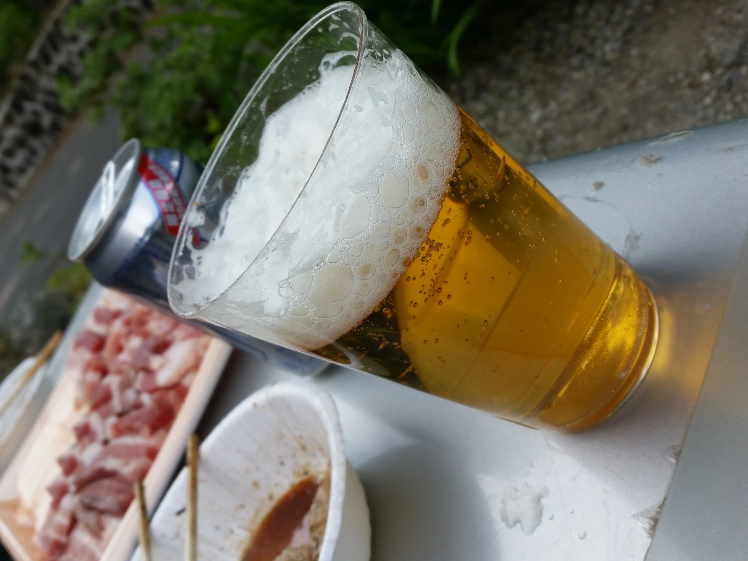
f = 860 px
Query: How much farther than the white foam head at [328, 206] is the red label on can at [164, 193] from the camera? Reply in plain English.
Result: Roughly 11.3 cm farther from the camera.
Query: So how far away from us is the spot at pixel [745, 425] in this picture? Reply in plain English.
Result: 23.2 cm, roughly.
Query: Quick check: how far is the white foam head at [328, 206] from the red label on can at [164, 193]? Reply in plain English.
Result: Looks like 13.3 cm.
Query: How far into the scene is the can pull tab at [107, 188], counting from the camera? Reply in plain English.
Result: Maybe 34.6 cm.
